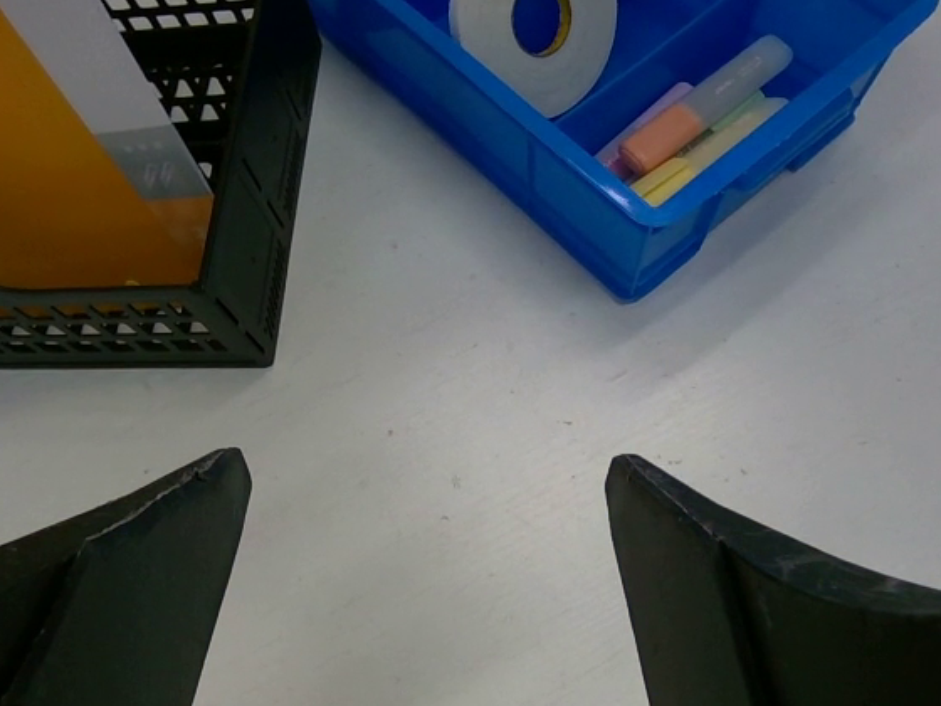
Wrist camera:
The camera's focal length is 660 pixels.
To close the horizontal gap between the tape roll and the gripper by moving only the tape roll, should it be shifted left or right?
left

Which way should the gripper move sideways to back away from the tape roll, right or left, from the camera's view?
left

